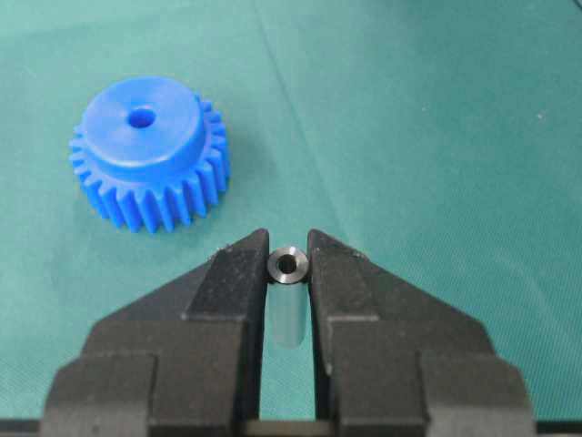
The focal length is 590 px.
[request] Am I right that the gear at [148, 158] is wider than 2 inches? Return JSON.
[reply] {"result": true}
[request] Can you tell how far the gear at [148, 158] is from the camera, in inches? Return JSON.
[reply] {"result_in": 10.9}
